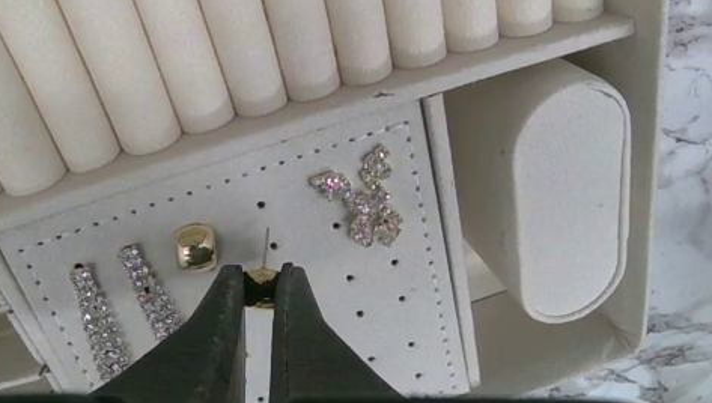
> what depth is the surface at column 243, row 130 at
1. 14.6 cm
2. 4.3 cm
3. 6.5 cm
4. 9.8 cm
1. 14.6 cm
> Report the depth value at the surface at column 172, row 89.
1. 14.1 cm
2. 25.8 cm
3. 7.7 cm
1. 14.1 cm
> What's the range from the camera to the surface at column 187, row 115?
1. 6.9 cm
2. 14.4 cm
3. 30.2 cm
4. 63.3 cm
2. 14.4 cm
